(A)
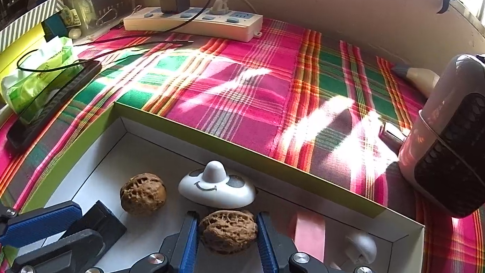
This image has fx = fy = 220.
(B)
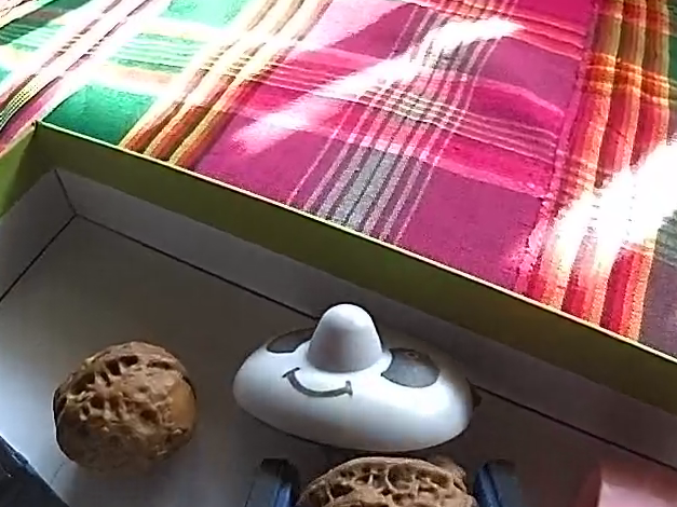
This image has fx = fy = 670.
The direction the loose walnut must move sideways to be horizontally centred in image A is right.
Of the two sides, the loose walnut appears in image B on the left.
